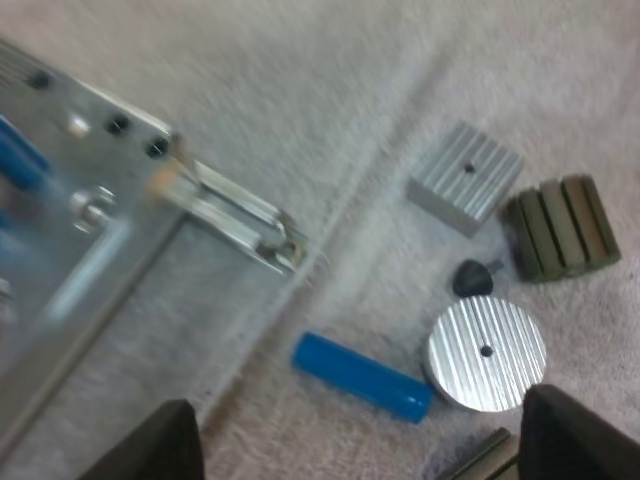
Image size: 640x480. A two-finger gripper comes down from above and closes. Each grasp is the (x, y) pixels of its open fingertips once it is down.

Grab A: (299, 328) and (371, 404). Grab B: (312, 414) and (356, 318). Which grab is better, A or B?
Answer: B

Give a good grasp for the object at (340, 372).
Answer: [[341, 419], [379, 337]]

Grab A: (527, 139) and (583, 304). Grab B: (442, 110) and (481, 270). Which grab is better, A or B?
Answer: B

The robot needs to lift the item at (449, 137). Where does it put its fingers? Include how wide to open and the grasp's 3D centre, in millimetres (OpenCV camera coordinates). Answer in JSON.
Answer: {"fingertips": [[417, 255], [507, 123]], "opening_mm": 84, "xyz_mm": [64, -31, 297]}

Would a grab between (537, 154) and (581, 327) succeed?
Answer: Yes

